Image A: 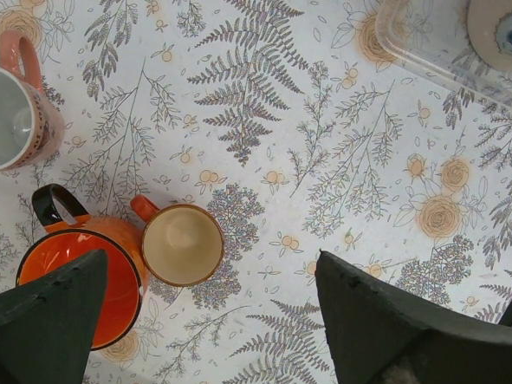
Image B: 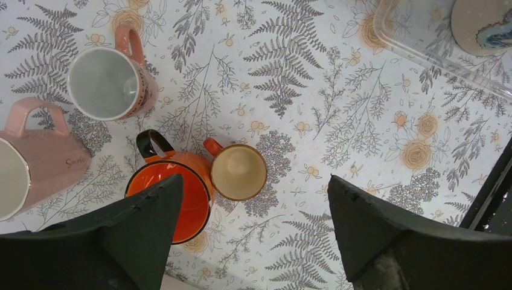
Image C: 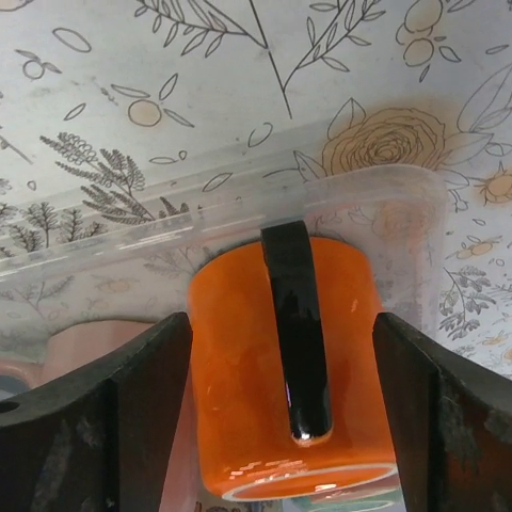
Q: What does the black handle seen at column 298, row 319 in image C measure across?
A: 0.013 metres
